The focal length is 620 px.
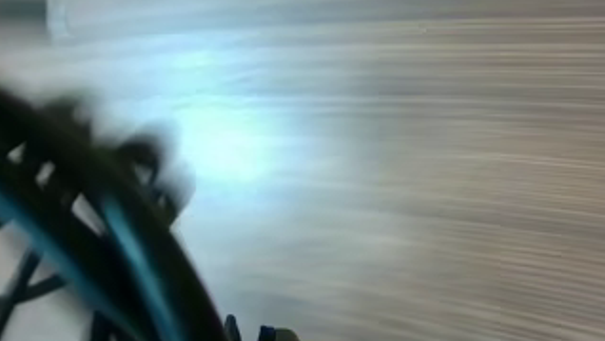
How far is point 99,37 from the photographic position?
1.378ft

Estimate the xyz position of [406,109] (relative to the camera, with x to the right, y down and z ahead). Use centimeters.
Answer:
(5.3, -3.2, 32.3)

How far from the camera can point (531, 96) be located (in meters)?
0.30

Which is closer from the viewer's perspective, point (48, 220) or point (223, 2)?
point (48, 220)

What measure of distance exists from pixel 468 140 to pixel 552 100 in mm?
41

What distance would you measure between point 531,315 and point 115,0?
32.3 cm

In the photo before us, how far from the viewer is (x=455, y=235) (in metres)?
0.31

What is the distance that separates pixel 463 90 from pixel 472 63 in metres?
0.01

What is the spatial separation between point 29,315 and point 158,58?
0.20 metres

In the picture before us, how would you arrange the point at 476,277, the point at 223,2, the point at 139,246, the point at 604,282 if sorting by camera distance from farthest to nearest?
the point at 223,2, the point at 476,277, the point at 604,282, the point at 139,246

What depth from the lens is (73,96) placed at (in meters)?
0.42

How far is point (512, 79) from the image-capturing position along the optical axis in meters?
0.30

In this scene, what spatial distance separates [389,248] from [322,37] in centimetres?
12.2

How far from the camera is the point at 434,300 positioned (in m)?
0.31

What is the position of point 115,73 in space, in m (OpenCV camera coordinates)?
(-0.128, -0.066, 0.410)

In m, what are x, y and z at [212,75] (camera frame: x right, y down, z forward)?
(-0.056, -0.059, 0.376)

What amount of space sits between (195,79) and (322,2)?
93 millimetres

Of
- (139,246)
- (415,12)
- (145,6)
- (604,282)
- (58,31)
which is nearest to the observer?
(139,246)

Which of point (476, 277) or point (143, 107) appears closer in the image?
point (476, 277)

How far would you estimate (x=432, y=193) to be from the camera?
1.026 ft

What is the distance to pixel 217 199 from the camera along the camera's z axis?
0.36 metres

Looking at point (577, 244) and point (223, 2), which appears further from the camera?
point (223, 2)

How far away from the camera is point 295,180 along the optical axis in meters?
0.34
